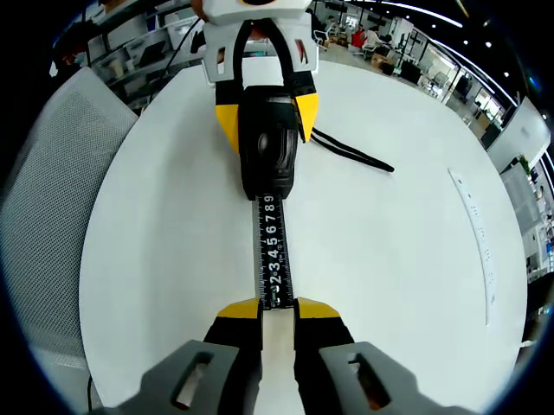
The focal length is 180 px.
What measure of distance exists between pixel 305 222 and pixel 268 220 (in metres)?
0.034

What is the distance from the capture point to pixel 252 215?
0.158 metres

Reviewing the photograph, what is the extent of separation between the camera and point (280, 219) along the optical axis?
0.479 ft

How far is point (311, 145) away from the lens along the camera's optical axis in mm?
202

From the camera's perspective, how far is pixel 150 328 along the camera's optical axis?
0.346 feet

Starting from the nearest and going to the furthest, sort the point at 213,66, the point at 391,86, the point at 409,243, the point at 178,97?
1. the point at 213,66
2. the point at 409,243
3. the point at 178,97
4. the point at 391,86

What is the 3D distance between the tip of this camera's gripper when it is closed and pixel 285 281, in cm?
1.3

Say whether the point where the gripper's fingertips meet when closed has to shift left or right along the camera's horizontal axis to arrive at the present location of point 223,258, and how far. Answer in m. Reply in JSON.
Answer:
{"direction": "left", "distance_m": 0.049}

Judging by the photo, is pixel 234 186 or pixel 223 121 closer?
pixel 223 121

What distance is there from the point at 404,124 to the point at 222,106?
1.077ft

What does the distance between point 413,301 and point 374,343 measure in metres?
0.057

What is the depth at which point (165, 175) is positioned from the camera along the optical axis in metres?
0.175

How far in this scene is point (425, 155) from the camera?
0.738 ft

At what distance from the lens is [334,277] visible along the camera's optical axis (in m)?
0.138

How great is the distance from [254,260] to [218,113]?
0.415ft

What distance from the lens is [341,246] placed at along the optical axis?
150 millimetres

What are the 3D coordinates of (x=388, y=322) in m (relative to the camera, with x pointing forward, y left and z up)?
(0.120, -0.096, -0.095)

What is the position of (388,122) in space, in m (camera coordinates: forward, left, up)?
(0.252, -0.191, 0.162)

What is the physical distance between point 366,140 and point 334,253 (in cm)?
16.9

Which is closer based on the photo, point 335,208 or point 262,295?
point 262,295

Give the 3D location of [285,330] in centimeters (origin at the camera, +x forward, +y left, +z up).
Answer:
(11.8, -0.4, -8.8)

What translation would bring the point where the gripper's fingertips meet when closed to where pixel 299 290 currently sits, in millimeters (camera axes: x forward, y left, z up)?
(7, -12, 3)

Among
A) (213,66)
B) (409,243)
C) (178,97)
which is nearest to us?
(213,66)

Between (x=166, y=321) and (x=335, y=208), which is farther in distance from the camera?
(x=335, y=208)

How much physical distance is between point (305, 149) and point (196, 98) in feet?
0.756

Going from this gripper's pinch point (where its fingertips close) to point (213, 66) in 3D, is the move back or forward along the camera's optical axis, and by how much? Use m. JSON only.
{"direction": "back", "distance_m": 0.018}

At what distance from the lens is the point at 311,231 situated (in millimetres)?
155
